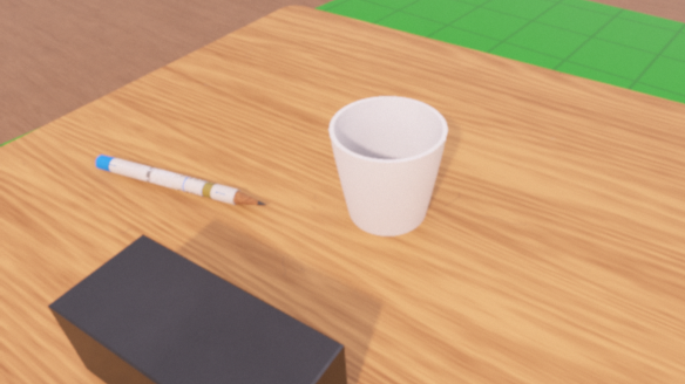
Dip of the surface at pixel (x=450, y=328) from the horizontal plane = 0°
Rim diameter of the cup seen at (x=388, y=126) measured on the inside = 0.05 meters
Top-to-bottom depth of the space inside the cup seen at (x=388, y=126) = 0.05 meters
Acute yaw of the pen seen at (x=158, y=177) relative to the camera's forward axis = 64°
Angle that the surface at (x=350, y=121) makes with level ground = 84°
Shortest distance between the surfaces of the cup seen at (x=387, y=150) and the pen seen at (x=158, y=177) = 0.04 meters
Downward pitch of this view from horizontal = 41°
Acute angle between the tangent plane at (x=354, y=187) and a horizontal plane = 82°
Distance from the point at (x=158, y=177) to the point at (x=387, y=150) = 0.13 meters
